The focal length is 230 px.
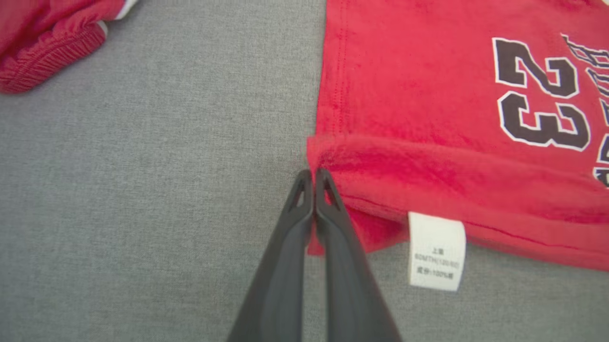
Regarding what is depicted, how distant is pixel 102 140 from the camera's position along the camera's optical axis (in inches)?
6.12

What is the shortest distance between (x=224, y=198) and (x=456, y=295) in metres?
0.17

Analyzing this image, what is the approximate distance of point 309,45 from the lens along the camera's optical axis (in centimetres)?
18.4

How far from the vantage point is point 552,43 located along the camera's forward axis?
0.20m

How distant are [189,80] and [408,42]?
175 millimetres

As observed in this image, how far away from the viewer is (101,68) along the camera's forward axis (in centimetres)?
16.9

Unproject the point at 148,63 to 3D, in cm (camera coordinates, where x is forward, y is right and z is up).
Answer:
(17.2, -11.7, 7.5)

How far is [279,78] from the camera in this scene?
174 millimetres

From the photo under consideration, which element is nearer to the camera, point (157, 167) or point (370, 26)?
point (157, 167)

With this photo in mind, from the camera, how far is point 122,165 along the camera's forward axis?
15.2cm

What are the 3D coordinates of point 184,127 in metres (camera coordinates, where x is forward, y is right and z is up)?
(0.161, -0.083, 0.025)

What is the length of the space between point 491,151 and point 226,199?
0.639ft

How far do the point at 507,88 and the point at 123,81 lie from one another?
29.9 centimetres

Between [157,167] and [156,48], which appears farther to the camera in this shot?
[156,48]

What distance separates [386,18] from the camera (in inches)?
7.59

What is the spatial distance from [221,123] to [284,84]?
5.4 cm

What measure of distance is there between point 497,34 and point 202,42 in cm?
24.8

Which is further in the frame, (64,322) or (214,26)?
(214,26)

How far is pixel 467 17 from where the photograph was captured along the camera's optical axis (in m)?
0.20

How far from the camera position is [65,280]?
13.7 centimetres

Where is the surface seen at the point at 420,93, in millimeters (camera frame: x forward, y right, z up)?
(179, 90, 54)
